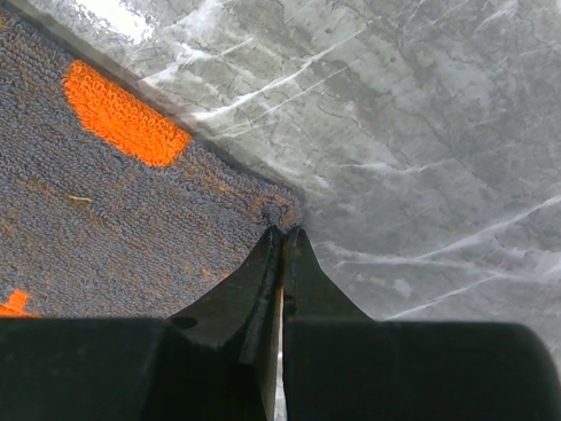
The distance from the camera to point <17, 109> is 134 millimeters.
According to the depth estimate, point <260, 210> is 147 millimeters from the camera.
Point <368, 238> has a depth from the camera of 151 millimeters.
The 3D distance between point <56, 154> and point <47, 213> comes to 24 millimeters.
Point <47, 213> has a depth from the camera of 153 millimeters.
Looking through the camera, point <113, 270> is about 164 millimeters away.
